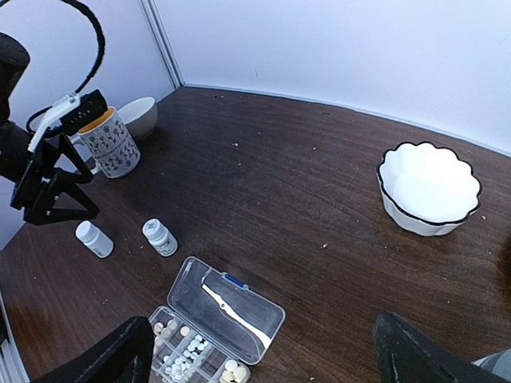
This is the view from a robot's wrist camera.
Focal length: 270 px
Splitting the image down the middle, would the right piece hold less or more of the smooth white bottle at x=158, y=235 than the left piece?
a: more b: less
b: less
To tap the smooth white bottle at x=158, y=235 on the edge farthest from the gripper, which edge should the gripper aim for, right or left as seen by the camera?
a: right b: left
b: left
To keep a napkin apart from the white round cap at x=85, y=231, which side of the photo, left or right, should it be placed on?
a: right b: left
a: right
